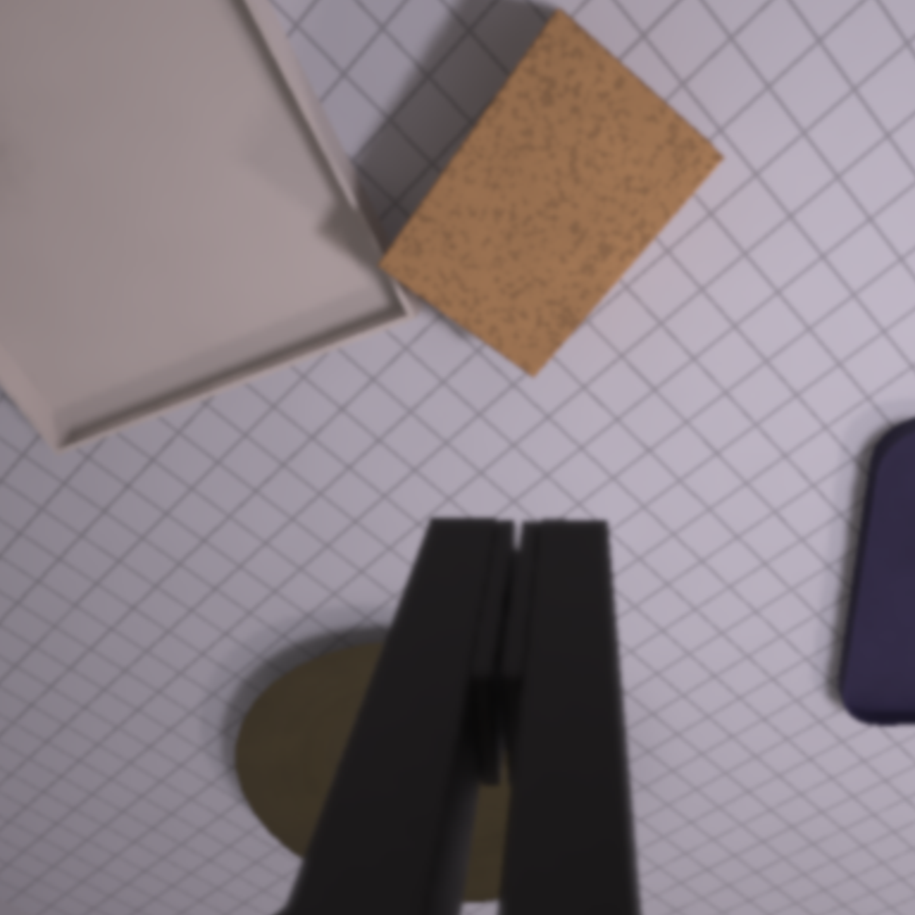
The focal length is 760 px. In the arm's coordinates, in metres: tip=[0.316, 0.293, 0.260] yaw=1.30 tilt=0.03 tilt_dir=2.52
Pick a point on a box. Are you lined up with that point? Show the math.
Box: pixel (549, 196)
Going straight down, the gripper lands at: (561, 232)
Gap right in the picture ≈ -0.003 m
Gap up in the picture ≈ 0.013 m
Picture right, in the arm's axes = (cos(yaw), sin(yaw)) = (cos(1.30), sin(1.30)) = (0.267, 0.964)
Picture up, in the arm's axes = (-sin(yaw), cos(yaw)) = (-0.964, 0.267)
Move = gap right × picture right + gap up × picture up = -0.003 × (0.267, 0.964) + 0.013 × (-0.964, 0.267) = (-0.013, 0.001) m
Target = tip + move = (0.316, 0.293) + (-0.013, 0.001) = (0.303, 0.294) m
Length of the move = √((-0.013)² + 0.001²) = 0.013 m
Lined up (within 0.02 m)? 0.013 < 0.02, so yes
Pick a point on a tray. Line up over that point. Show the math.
Tray: pixel (125, 163)
Going straight down, the gripper lands at: (561, 232)
Gap right in the picture ≈ -0.179 m
Gap up in the picture ≈ 0.018 m
Picture right, in the arm's axes = (cos(yaw), sin(yaw)) = (cos(1.30), sin(1.30)) = (0.267, 0.964)
Picture up, in the arm's axes = (-sin(yaw), cos(yaw)) = (-0.964, 0.267)
Move = gap right × picture right + gap up × picture up = -0.179 × (0.267, 0.964) + 0.018 × (-0.964, 0.267) = (-0.065, -0.168) m
Target = tip + move = (0.316, 0.293) + (-0.065, -0.168) = (0.251, 0.125) m
Length of the move = √((-0.065)² + (-0.168)²) = 0.180 m
Lined up before the move (within 0.02 m)? 0.180 ≥ 0.02, so no
